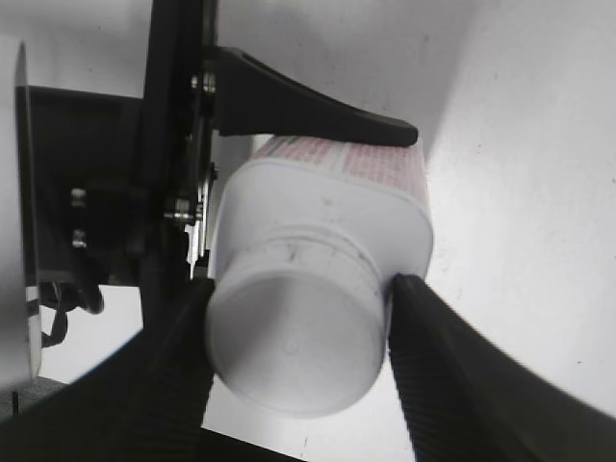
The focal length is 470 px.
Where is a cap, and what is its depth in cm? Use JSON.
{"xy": [294, 337], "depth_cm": 9.5}
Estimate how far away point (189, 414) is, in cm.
9.5
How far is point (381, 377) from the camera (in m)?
0.250
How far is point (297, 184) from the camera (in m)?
0.112
